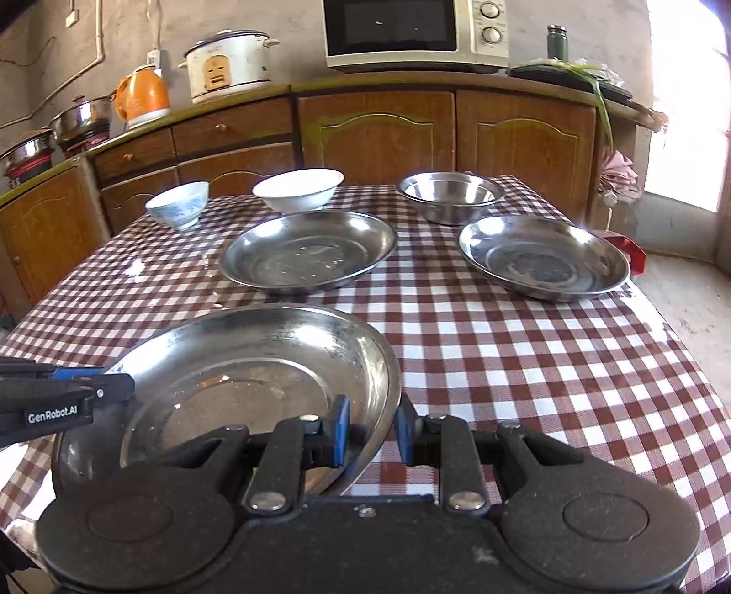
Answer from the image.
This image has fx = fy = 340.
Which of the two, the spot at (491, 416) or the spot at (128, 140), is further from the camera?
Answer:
The spot at (128, 140)
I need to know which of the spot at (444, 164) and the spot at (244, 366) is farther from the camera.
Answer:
The spot at (444, 164)
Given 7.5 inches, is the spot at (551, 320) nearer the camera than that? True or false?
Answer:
False
